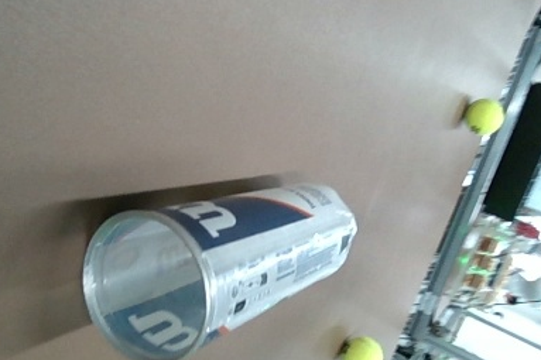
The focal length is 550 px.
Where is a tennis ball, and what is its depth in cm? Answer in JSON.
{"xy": [486, 113], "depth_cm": 97.6}
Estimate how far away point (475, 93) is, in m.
1.025
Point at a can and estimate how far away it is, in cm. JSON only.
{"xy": [222, 273], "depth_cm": 26.2}
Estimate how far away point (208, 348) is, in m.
0.445
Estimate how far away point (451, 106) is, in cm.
88.3
